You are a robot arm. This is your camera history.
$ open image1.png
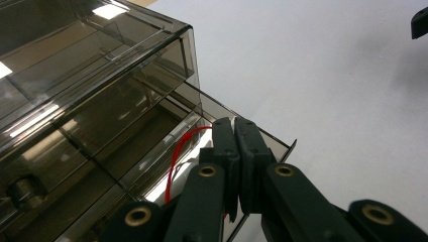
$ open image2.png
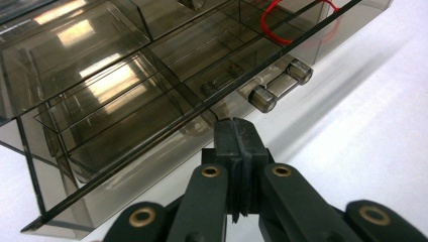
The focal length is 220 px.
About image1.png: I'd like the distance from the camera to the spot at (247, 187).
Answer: 0.078 metres or so.
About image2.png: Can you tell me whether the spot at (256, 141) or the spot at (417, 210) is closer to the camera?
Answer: It looks like the spot at (256, 141) is nearer.
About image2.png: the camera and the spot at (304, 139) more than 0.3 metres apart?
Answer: No
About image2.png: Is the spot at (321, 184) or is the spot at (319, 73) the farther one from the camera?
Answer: Looks like the spot at (319, 73).
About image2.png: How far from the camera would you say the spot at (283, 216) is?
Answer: Depth: 0.056 metres.
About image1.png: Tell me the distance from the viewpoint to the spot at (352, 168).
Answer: It's roughly 0.176 metres from the lens.
